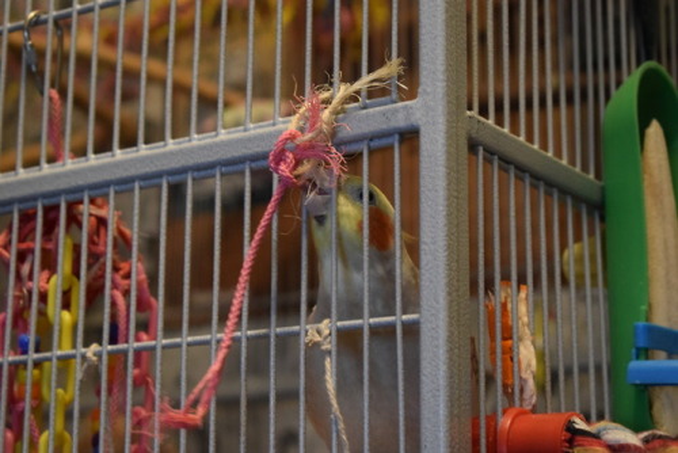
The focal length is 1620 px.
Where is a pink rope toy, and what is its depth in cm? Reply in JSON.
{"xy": [293, 171], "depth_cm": 76.1}
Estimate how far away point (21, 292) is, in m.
0.885
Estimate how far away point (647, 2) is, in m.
1.007
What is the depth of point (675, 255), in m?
0.895
